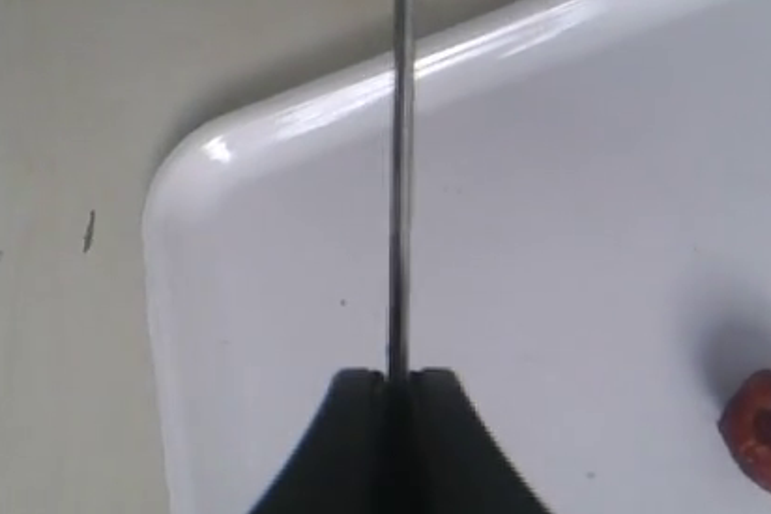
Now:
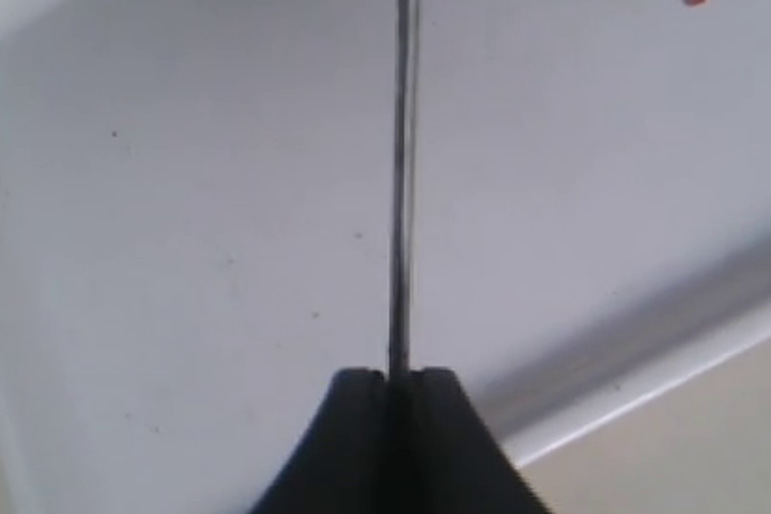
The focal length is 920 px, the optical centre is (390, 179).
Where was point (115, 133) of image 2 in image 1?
[344, 302]
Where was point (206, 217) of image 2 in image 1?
hidden
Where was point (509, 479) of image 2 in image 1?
on the gripper
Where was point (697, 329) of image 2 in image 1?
out of view
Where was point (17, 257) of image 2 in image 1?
[228, 410]
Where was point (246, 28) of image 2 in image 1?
[494, 222]
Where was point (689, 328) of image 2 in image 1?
out of view
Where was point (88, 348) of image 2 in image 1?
out of view
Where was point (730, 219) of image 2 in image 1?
out of view
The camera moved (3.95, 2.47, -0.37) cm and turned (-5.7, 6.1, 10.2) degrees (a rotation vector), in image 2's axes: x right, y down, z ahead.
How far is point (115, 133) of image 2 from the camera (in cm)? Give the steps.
Match in image 1: (344, 302)
Lens distortion: small
Corrected for the turn = (344, 302) rotated by (5.7, -6.1, -10.2) degrees = (261, 226)
Shift in x = 261 - 115 = 146 px
Pixels from centre = 261 - 390 = -129 px
Depth = (focal length × move right - pixels from centre × move ahead) / shift = (920 × 3.95 - (-129) × (-0.37)) / 146 = (3634 - 47.73) / 146 = 3586.27 / 146 = 24.6 cm
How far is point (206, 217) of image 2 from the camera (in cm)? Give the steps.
Match in image 1: hidden, so can't triangulate
Estimated depth ≈ 23.4 cm
